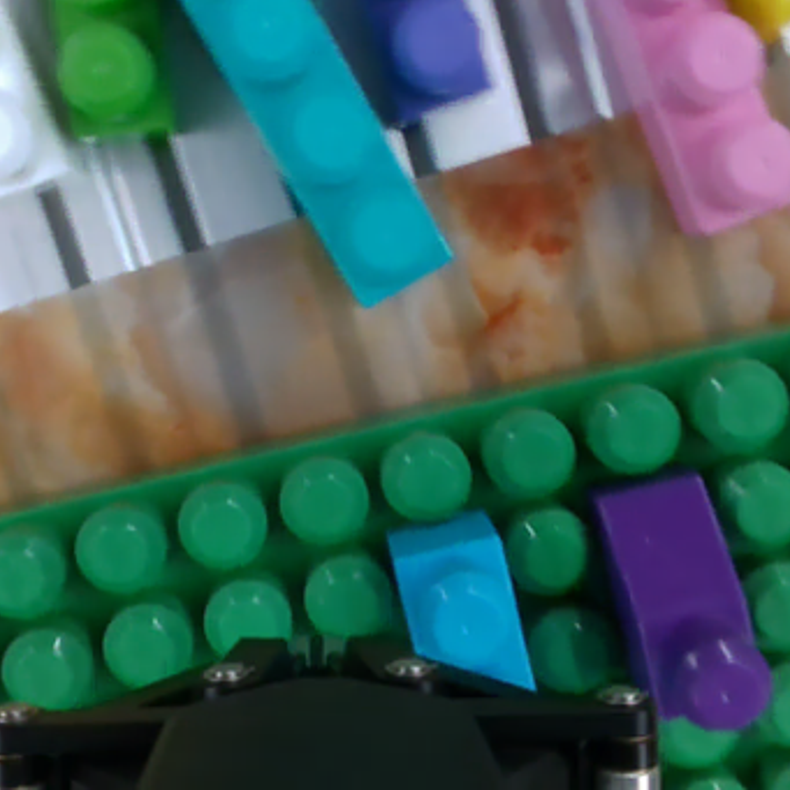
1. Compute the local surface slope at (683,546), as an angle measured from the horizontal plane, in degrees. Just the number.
25
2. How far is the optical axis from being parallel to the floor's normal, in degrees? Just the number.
8
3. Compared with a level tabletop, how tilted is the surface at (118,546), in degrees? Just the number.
3
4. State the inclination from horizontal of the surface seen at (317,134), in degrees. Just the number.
3
